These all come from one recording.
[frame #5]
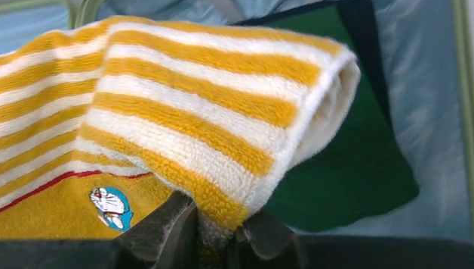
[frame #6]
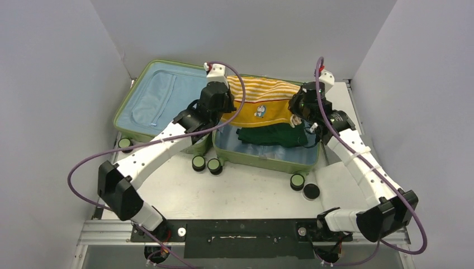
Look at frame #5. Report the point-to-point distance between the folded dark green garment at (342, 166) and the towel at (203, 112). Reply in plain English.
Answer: Around 248 millimetres, point to point.
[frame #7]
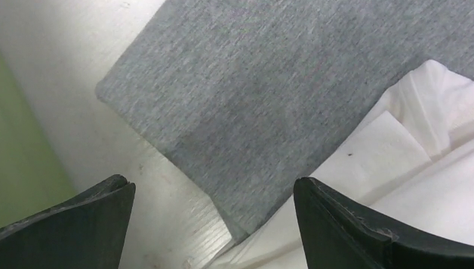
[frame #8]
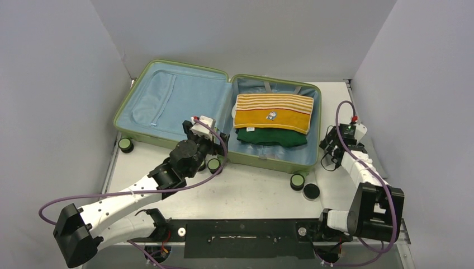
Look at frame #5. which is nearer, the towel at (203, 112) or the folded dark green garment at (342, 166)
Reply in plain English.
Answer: It looks like the towel is nearer.
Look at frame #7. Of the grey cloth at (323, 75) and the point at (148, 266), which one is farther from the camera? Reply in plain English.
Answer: I'd go with the point at (148, 266).
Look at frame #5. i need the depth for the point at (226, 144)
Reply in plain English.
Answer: Depth: 110 millimetres.
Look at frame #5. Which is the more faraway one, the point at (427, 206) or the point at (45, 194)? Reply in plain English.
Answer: Farther: the point at (427, 206)
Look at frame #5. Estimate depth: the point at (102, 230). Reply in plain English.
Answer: It's about 224 millimetres away.
